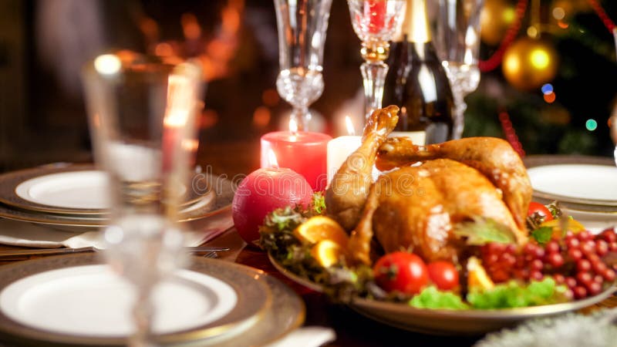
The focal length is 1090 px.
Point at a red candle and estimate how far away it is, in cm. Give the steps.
Location: (266, 198)
Endpoints: (234, 220), (301, 175)
Size in pixels = sqrt((301 - 234)^2 + (220 - 175)^2) = 81 px
Physical size ≈ 7.6 cm
Depth = focal length * physical size / size in pixels = 1090 * 7.6 / 81 = 102.3 cm
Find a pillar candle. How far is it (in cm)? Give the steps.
Location: (298, 154)
Endpoints: (261, 136), (326, 167)
Size in pixels = sqrt((326 - 261)^2 + (167 - 136)^2) = 72 px
Physical size ≈ 7.2 cm
Depth = focal length * physical size / size in pixels = 1090 * 7.2 / 72 = 109.0 cm
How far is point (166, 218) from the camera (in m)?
0.71
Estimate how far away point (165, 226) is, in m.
0.71
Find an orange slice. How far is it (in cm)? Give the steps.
Location: (321, 231)
Endpoints: (295, 228), (346, 234)
Size in pixels = sqrt((346 - 295)^2 + (234 - 228)^2) = 51 px
Physical size ≈ 4.3 cm
Depth = focal length * physical size / size in pixels = 1090 * 4.3 / 51 = 91.9 cm
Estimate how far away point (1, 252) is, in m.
0.96
